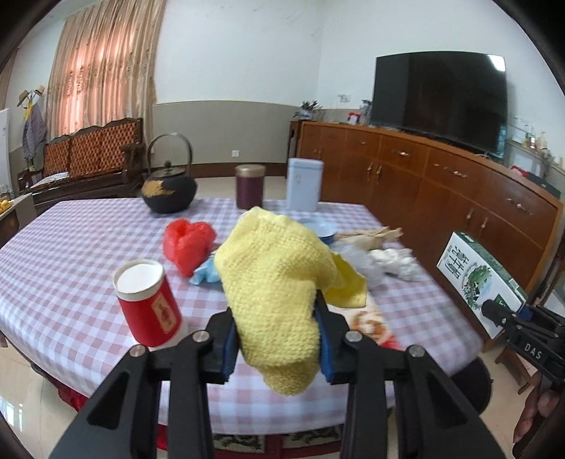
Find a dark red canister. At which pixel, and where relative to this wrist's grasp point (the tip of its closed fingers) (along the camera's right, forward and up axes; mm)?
(249, 186), offset (-62, 365, 162)

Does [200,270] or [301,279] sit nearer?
[301,279]

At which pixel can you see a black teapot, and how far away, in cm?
(167, 190), 43.3 cm

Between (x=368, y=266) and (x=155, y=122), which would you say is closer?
(x=368, y=266)

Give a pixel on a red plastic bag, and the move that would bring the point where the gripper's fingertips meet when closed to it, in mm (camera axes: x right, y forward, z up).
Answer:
[187,243], offset (-122, 148, 31)

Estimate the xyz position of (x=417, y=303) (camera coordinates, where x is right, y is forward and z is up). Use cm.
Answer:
(21.3, 26.5, -9.4)

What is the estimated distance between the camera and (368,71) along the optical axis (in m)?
1.509

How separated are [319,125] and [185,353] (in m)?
2.114

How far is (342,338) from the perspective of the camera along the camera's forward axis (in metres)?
0.075

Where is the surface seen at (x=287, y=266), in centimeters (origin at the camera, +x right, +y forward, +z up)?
(0.5, 10.0, -1.2)

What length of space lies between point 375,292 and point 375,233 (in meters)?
0.119

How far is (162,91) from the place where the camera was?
1830 millimetres

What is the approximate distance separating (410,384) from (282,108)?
9.485ft

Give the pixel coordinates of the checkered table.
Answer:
(70,247)

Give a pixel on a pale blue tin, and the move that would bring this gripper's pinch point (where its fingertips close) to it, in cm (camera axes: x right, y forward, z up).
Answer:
[304,186], offset (6.8, 38.3, 16.7)

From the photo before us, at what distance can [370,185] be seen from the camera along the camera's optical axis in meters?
1.333

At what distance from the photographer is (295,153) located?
93.53 inches

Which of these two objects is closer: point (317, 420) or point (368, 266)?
point (317, 420)

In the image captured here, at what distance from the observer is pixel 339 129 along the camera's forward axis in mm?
1538

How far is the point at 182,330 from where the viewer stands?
197 millimetres

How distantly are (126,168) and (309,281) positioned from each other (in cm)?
219.2

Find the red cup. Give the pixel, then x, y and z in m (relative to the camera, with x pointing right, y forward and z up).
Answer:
[148,300], at (-0.109, 0.155, -0.051)

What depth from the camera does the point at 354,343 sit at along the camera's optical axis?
69 millimetres
